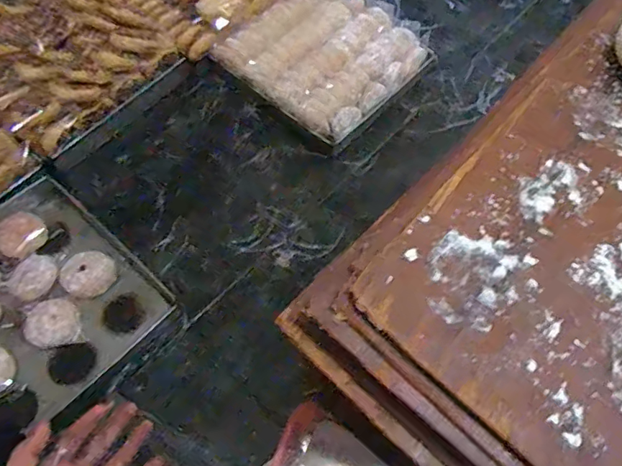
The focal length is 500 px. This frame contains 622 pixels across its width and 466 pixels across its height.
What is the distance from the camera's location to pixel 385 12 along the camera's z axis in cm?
131.2

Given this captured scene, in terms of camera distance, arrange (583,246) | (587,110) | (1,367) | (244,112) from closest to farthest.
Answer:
1. (583,246)
2. (587,110)
3. (1,367)
4. (244,112)

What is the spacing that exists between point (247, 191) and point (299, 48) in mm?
389

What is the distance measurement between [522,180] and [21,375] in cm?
96.1

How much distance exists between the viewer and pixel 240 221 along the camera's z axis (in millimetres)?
1113

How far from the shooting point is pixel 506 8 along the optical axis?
4.790ft

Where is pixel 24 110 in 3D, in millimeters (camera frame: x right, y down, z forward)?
(-595, -255, 1106)

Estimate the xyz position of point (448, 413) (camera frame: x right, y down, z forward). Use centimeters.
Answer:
(8.1, 10.5, 28.6)

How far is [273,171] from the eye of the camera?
1.188 meters

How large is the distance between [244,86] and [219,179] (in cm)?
24.2

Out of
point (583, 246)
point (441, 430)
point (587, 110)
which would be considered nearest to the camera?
point (441, 430)

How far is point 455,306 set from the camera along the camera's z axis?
0.305m

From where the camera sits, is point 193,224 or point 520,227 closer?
point 520,227

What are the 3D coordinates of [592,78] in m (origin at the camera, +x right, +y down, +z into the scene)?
(0.230, -0.125, 0.397)

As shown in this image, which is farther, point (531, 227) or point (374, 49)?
point (374, 49)

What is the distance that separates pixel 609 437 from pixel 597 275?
10.0cm

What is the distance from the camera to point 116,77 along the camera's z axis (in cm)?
116.7

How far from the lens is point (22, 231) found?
3.633 feet

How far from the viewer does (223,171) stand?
3.920 ft

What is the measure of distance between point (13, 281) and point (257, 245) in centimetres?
47.6

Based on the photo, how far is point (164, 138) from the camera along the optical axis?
127.2cm

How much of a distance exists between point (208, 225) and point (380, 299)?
848 millimetres

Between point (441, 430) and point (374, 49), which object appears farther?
point (374, 49)
